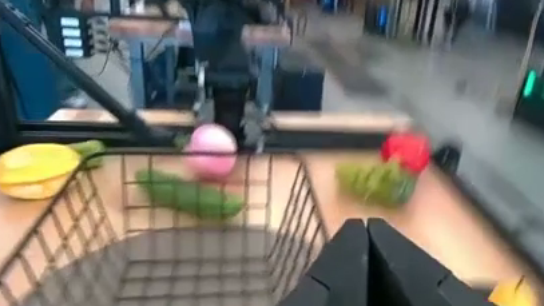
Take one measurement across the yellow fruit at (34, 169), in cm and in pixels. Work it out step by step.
Real size ~ 7.2 cm
Opposite edges: (34, 144), (34, 198)
Size in the image = 198 - 144 = 54 px
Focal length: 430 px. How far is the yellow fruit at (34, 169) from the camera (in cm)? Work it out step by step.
Distance = focal length * real size / size in the image = 430 * 7.2 / 54 = 57.3 cm
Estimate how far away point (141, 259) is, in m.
0.49
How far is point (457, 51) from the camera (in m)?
5.36
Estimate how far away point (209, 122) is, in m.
0.78
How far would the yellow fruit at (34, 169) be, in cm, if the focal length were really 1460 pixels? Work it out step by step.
Distance = focal length * real size / size in the image = 1460 * 7.2 / 54 = 194.7 cm
